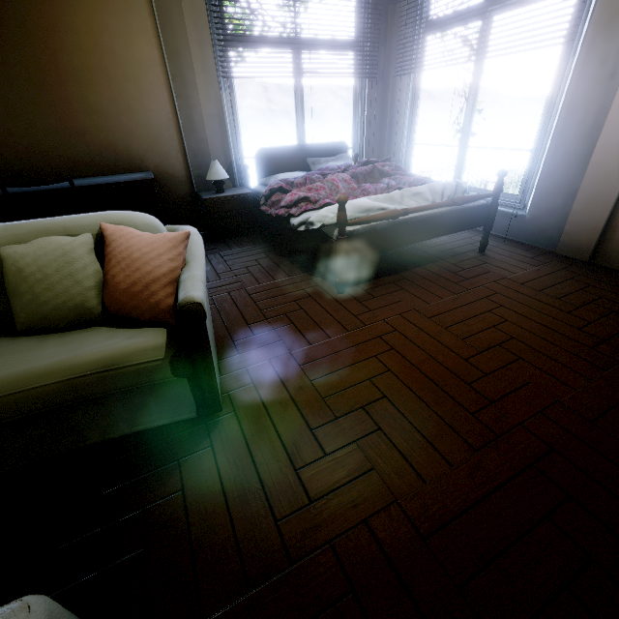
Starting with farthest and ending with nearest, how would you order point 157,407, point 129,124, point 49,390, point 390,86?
point 390,86 > point 129,124 > point 157,407 > point 49,390

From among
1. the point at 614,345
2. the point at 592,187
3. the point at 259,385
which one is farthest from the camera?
the point at 592,187

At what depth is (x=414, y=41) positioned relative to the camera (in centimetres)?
356

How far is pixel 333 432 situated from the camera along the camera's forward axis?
1.42 meters

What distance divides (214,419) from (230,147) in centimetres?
345

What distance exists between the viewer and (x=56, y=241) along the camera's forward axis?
1331 mm

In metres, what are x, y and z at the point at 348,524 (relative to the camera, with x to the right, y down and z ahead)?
(0.14, 0.76, 1.10)

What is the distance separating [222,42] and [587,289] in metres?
4.25

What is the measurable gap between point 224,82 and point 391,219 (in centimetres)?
269

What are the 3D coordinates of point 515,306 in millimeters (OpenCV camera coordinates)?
(1501, -25, 2260)

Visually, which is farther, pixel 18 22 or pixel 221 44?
pixel 221 44

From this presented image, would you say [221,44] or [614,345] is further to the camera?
[221,44]

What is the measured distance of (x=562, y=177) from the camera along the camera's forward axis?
9.36ft

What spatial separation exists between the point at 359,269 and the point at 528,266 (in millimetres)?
1523

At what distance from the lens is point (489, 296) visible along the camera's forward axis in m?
2.39

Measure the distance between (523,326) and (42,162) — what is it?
179 inches

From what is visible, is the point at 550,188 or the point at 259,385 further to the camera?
the point at 550,188

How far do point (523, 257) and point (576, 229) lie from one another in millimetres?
478

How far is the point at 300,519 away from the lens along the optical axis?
3.67ft

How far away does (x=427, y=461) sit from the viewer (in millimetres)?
1282

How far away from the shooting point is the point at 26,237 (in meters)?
1.37

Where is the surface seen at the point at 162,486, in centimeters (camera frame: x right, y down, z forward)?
(-59, 71, 124)

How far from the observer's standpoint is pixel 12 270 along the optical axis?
1304 millimetres
